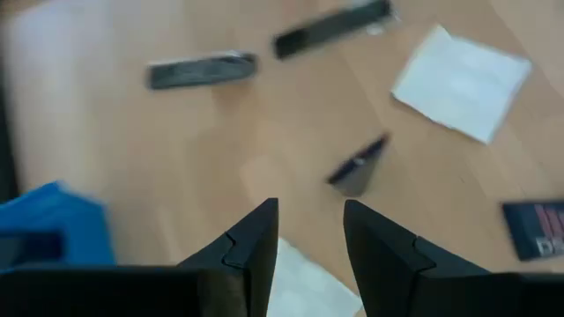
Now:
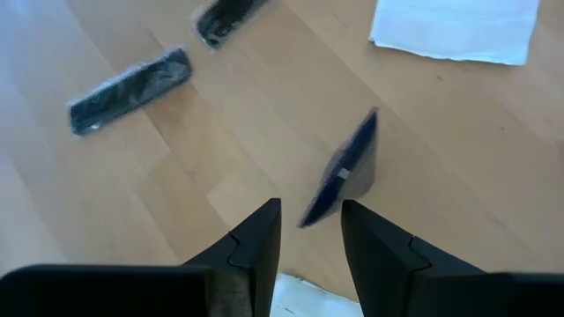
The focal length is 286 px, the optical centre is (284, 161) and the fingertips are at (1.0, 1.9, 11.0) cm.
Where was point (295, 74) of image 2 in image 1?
[333, 99]
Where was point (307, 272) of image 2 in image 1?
[298, 243]
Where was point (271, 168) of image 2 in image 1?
[295, 160]
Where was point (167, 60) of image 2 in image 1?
[240, 57]
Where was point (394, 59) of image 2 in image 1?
[403, 111]
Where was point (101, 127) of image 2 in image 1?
[171, 89]
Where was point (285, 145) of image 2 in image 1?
[310, 146]
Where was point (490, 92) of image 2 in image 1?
[462, 156]
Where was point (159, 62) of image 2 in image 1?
[232, 56]
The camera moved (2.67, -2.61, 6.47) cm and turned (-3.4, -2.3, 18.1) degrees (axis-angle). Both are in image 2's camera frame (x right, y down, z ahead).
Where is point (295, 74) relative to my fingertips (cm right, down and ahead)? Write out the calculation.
In image 1: (333, 99)
Lens distortion: small
With the camera's turn undone = (333, 99) rotated by (3.4, 2.3, -18.1) degrees = (321, 66)
Shift in x = 321 − 295 = 26 px
Pixels from centre = 321 − 284 = 37 px
Depth = (focal length × move right − pixels from centre × move ahead) ÷ shift = (286 × 2.67 − 37 × 6.47) ÷ 26 = (763.62 − 239.39) ÷ 26 = 524.23 ÷ 26 = 20.2 cm
Right of the camera = (x − centre x) × depth ÷ focal length = (295 − 284) × 20.2 ÷ 286 = 0.8 cm
Down from the camera = (y − centre y) × depth ÷ focal length = (74 − 161) × 20.2 ÷ 286 = -6.1 cm
From the fingertips = (right, down, depth) − fingertips = (0.8, -6.1, 20.2) − (1.0, 1.9, 11.0) = (-0.2, -8.0, 9.2) cm
Between the fingers? no
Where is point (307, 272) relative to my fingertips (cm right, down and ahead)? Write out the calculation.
In image 1: (298, 243)
Lens distortion: small
With the camera's turn undone = (298, 243) rotated by (3.4, 2.3, -18.1) degrees = (331, 215)
Shift in y = 215 − 272 = -57 px
Pixels from centre = 215 − 161 = 54 px
Depth = (focal length × move down − pixels from centre × move ahead) ÷ shift = (286 × (-2.61) − 54 × 6.47) ÷ (-57) = (-746.46 − 349.38) ÷ (-57) = -1095.84 ÷ (-57) = 19.2 cm
Right of the camera = (x − centre x) × depth ÷ focal length = (307 − 284) × 19.2 ÷ 286 = 1.5 cm
Down from the camera = (y − centre y) × depth ÷ focal length = (272 − 161) × 19.2 ÷ 286 = 7.5 cm
From the fingertips = (right, down, depth) − fingertips = (1.5, 7.5, 19.2) − (1.0, 1.9, 11.0) = (0.5, 5.6, 8.2) cm
Between the fingers? no
